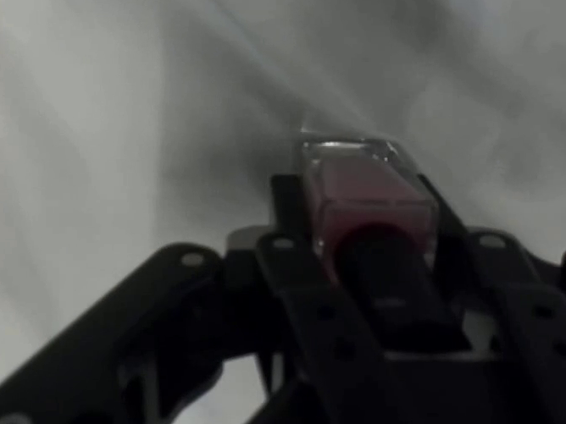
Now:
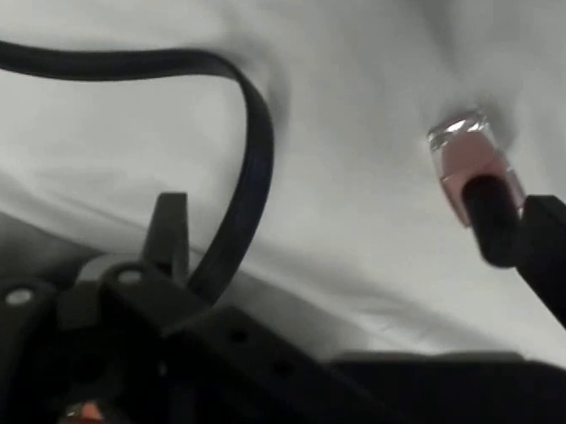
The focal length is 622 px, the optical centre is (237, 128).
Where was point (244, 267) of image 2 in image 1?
out of view
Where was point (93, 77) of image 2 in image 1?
out of view
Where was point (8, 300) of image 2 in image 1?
on the gripper
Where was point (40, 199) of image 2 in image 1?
out of view
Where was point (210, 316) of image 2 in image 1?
on the gripper
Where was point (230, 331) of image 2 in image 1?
on the gripper
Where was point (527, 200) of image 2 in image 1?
on the gripper
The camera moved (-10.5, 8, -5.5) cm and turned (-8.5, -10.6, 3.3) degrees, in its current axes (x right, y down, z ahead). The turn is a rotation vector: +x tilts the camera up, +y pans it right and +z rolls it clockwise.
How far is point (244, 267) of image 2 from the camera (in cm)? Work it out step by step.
Match in image 1: out of view, so can't triangulate
Estimated depth ~ 32.7 cm
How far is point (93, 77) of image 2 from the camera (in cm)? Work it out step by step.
Match in image 1: out of view, so can't triangulate
Estimated depth ~ 29.3 cm
